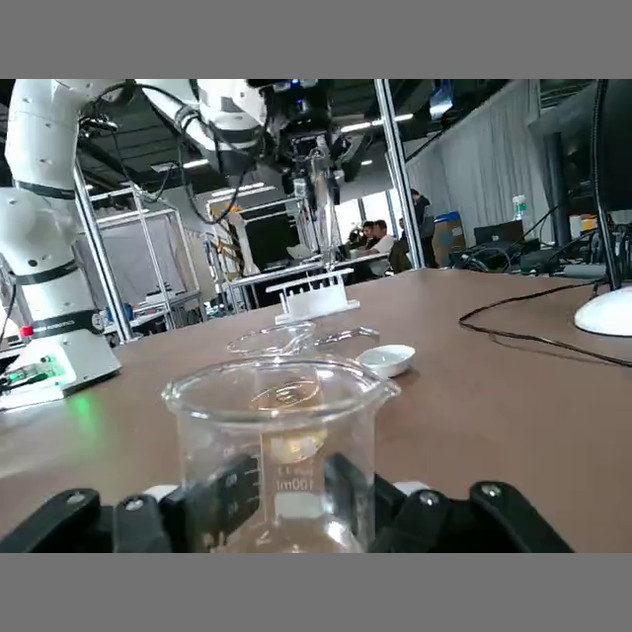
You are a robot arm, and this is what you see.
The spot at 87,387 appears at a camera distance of 0.78 m.
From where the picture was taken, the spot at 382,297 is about 1.02 m away.
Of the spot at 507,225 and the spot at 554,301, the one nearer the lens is the spot at 554,301.
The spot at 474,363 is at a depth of 0.42 m.
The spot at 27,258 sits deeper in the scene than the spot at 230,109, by 0.24 m.
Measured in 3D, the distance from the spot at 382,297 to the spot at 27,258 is 0.78 m.
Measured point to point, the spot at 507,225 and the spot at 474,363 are 1.01 m apart.
